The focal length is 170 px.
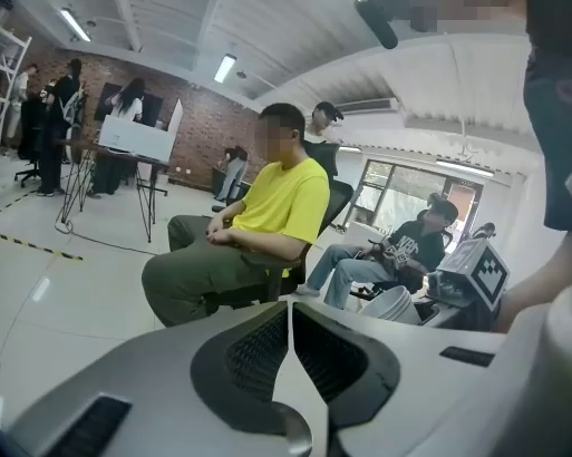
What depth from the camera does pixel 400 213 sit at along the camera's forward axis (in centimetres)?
458.3

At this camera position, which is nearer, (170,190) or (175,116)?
(175,116)

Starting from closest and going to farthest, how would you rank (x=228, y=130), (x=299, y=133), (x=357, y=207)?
(x=299, y=133) → (x=228, y=130) → (x=357, y=207)

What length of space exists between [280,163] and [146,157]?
120.1 centimetres

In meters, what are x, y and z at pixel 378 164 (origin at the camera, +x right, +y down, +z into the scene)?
(3.137, -2.163, 5.011)

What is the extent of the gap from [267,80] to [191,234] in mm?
4029

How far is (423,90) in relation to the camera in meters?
1.629

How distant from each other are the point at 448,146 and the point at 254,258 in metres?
4.778

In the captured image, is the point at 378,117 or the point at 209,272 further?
the point at 378,117

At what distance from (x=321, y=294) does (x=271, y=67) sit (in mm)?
3960

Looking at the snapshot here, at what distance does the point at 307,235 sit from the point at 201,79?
5041mm

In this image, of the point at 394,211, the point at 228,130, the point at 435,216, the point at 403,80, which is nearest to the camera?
the point at 435,216

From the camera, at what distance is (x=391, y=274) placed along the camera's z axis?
118.8 cm

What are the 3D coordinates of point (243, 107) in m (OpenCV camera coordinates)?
(-1.233, -3.352, 4.008)

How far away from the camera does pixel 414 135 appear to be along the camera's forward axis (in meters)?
3.056

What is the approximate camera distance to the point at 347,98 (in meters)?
2.794

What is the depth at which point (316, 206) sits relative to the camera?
2.026 feet

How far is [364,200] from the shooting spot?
5458mm

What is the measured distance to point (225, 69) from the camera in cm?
228.8

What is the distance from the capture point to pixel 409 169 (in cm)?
429.8

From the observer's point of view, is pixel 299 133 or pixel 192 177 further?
pixel 192 177

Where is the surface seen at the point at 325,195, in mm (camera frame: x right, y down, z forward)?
(152, -128, 637)

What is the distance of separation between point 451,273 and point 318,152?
2.678 feet
